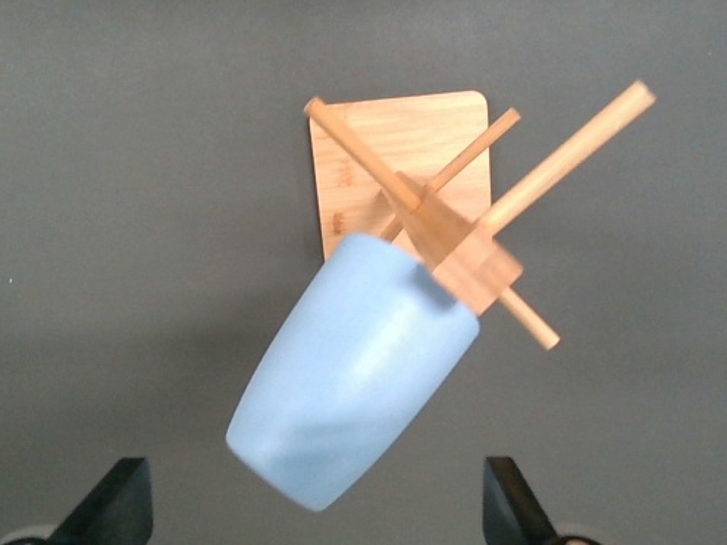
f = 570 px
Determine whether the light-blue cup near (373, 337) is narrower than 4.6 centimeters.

Nope.

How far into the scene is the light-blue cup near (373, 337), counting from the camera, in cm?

23.0 centimeters.

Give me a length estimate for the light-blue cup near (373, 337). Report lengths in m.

0.108 meters.

